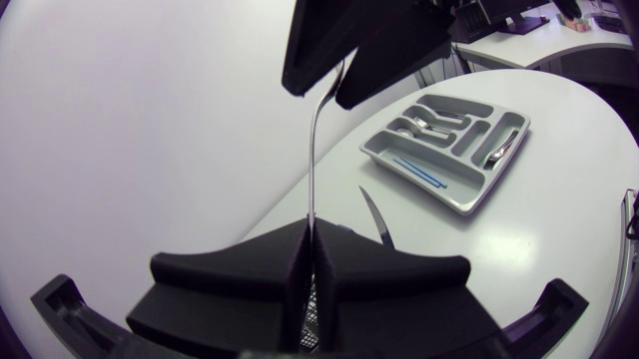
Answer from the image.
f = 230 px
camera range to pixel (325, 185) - 65 centimetres
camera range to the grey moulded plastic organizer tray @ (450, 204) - 31 centimetres
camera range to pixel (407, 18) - 11 centimetres
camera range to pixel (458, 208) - 30 centimetres
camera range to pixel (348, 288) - 4 centimetres
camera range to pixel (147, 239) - 55 centimetres
